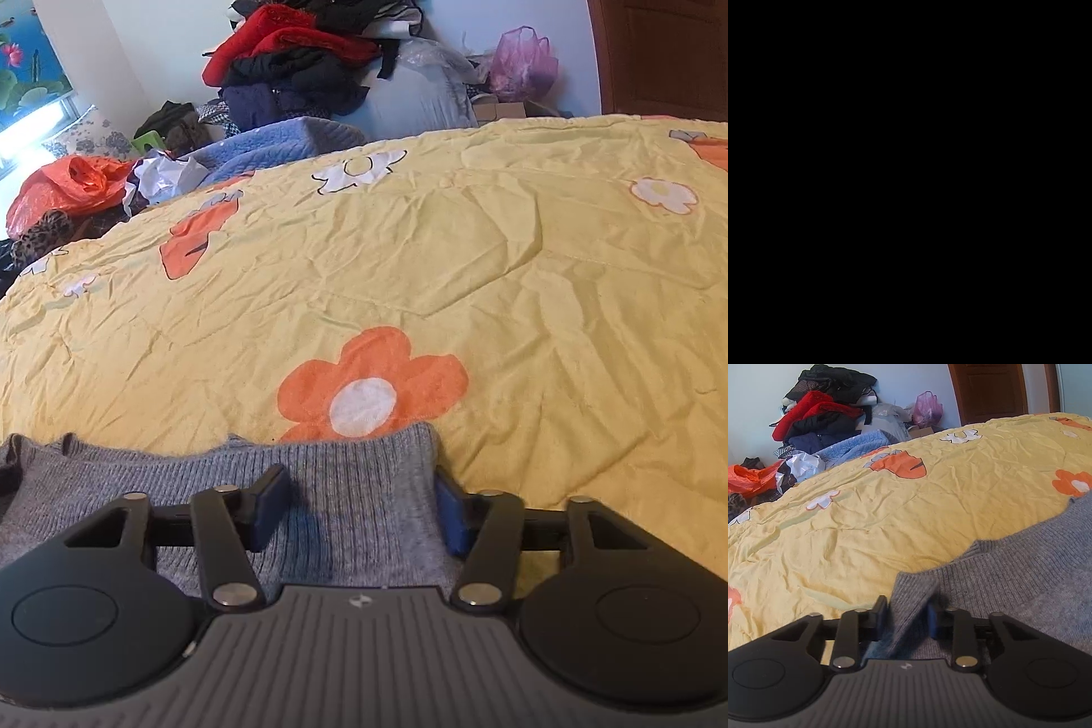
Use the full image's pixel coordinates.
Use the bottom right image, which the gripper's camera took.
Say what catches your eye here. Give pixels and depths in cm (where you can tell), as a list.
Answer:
- blue quilt (855, 445)
- brown door (989, 389): 169.7 cm
- grey knitted sweater (1034, 588): 13.7 cm
- pink bag (926, 409): 159.4 cm
- yellow flowered bedspread (880, 520): 27.3 cm

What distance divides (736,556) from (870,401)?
1639 mm

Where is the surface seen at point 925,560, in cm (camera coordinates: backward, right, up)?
(-20.5, 1.5, -1.5)

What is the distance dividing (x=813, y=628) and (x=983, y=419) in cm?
251.7

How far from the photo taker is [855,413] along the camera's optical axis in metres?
1.38

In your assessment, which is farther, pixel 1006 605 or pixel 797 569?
pixel 797 569

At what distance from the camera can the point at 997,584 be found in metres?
0.15

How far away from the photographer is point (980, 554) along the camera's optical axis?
7.04 inches

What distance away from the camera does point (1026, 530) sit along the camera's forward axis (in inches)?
7.52

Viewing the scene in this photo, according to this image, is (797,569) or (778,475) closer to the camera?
(797,569)

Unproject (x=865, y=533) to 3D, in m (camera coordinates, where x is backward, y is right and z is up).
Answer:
(-0.258, -0.056, 0.016)

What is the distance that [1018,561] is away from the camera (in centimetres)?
16.2

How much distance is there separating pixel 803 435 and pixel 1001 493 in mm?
1451

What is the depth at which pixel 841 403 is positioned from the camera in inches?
50.53

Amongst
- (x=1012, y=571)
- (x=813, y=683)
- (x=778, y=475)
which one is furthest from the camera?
(x=778, y=475)

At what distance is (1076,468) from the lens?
0.26 m

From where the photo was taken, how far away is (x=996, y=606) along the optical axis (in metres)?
0.14

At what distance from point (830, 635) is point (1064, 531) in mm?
214
